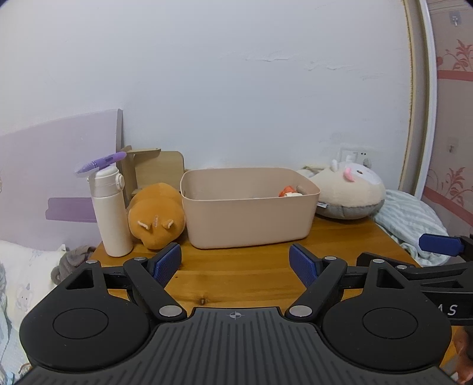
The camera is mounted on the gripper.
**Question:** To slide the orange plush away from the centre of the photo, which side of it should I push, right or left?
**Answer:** right

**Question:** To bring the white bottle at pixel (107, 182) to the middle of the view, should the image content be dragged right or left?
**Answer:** right

